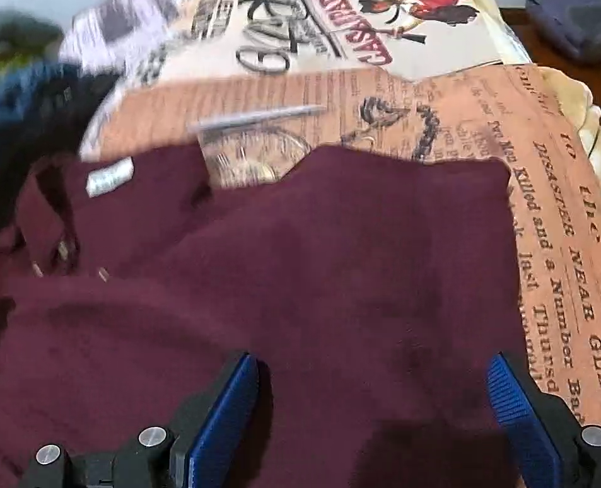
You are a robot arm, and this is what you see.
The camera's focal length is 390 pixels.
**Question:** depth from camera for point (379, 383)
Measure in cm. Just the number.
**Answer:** 10.9

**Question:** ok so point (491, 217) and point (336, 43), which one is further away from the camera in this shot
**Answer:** point (336, 43)

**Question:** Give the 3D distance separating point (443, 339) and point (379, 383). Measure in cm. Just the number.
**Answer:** 2.7

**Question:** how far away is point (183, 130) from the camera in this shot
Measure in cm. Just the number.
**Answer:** 33.0

